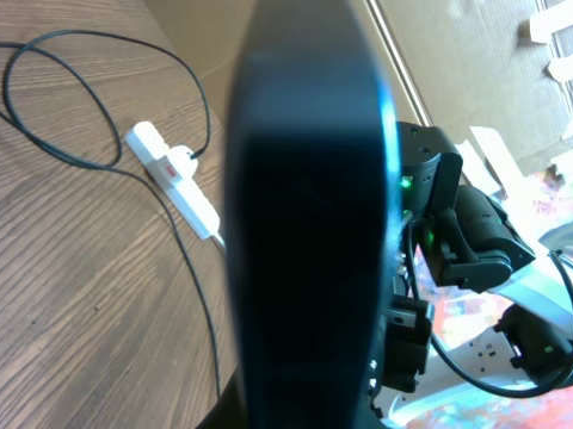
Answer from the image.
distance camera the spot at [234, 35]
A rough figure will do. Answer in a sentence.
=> The spot at [234, 35] has a depth from the camera of 88 cm.
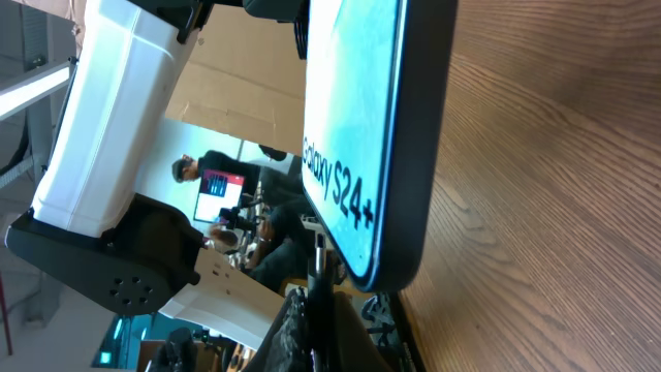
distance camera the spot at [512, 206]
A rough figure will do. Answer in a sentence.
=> The spot at [512, 206] has a depth from the camera of 38 cm.
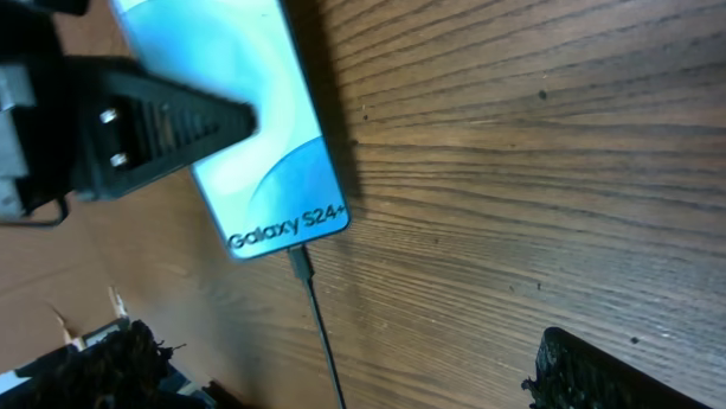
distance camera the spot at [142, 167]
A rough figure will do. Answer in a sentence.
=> The spot at [142, 167] has a depth from the camera of 19 cm.
